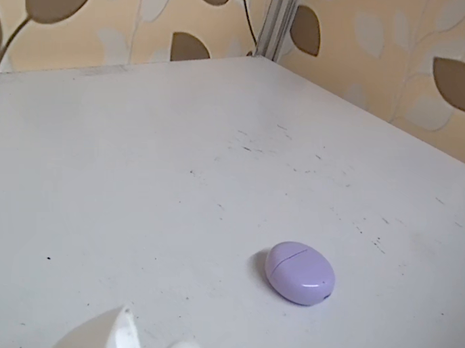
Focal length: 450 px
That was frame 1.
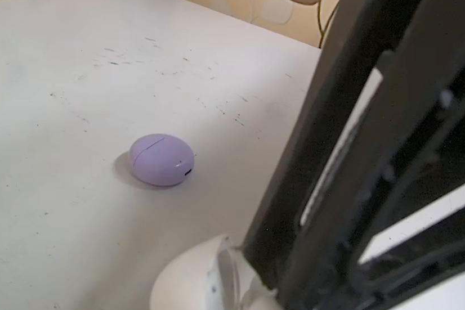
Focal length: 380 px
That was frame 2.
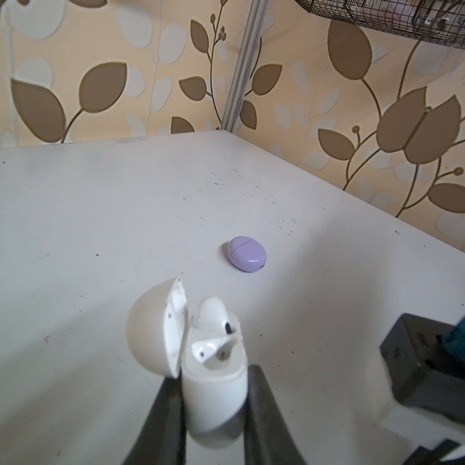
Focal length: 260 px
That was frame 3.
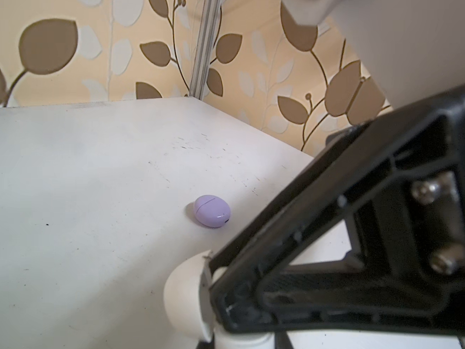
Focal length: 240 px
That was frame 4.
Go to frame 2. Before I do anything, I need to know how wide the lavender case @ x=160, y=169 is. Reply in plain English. Somewhere near 4.8 cm.
